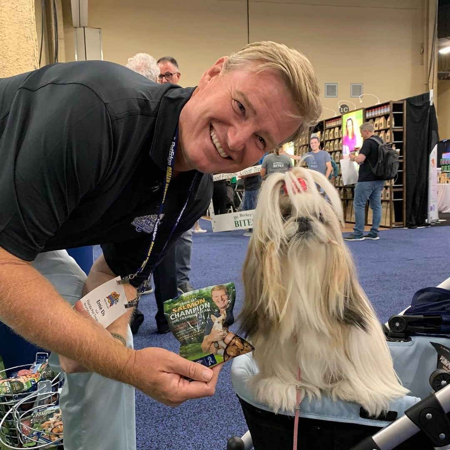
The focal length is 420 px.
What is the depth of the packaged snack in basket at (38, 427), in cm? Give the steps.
Edge pixels: (39, 407), (39, 449)
Actual span ≈ 15.3 cm
Span in pixels = 449 - 407 = 42 px
Distance = focal length * actual span / span in pixels = 420 * 15.3 / 42 = 153.0 cm
